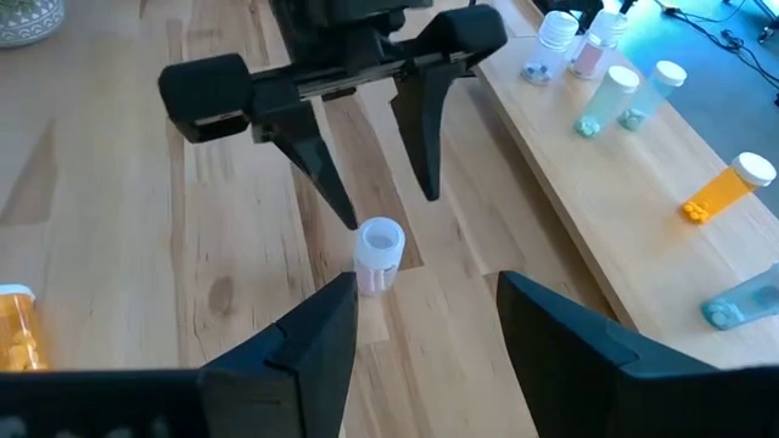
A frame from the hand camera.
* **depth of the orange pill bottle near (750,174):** 0.280 m
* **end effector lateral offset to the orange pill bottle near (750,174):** right by 0.243 m
